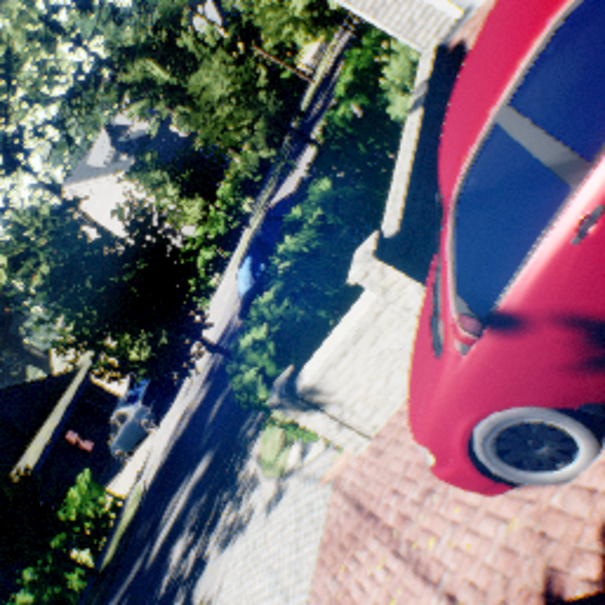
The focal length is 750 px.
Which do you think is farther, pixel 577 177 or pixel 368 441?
pixel 368 441

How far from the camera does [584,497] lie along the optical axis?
488 cm

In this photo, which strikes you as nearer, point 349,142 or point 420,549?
point 420,549

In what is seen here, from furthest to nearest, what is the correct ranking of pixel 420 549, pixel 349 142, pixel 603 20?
pixel 349 142 → pixel 420 549 → pixel 603 20

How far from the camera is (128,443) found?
29.0 metres

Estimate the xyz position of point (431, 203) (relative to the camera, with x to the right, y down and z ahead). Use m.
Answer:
(1.40, -1.16, 8.98)

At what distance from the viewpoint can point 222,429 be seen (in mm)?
18369

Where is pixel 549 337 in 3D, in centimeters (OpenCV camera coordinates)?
(128, 18, 439)

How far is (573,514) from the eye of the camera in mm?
4932

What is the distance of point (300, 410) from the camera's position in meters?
9.73

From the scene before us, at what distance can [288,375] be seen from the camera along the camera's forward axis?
31.8 feet

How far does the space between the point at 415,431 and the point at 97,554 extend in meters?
21.4

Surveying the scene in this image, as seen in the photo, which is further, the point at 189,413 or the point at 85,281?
the point at 189,413

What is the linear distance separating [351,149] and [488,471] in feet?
34.3

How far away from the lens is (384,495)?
333 inches

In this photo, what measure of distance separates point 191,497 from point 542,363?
14.1m

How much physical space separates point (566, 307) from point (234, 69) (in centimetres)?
1611

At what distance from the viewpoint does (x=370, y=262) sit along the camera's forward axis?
781 centimetres

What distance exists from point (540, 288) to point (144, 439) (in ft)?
89.1

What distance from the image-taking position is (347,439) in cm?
990

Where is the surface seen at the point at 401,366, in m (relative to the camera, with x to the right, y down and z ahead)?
(1.03, 0.69, 8.84)

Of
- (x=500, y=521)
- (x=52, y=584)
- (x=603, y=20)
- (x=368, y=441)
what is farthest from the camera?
(x=52, y=584)

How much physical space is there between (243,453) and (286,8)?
16.0 m
